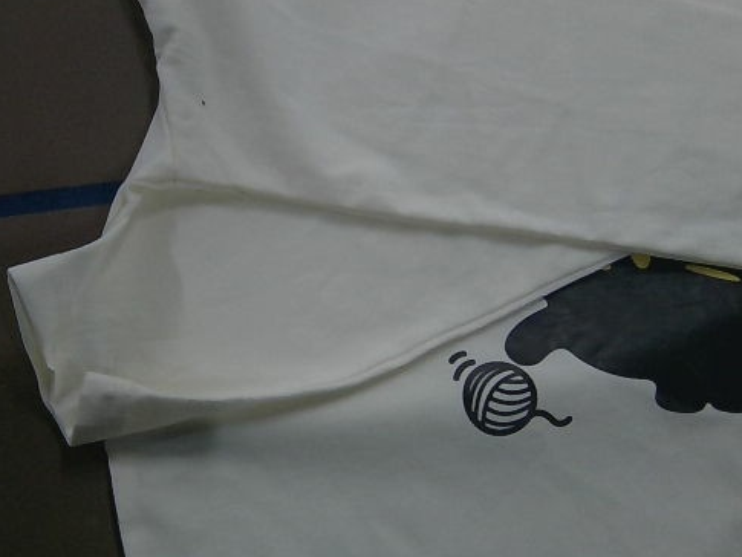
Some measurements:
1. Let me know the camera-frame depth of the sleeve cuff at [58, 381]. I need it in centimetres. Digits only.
28.9
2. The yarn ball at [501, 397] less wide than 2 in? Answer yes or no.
Yes.
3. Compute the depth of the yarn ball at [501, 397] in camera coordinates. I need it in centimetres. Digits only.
29.9
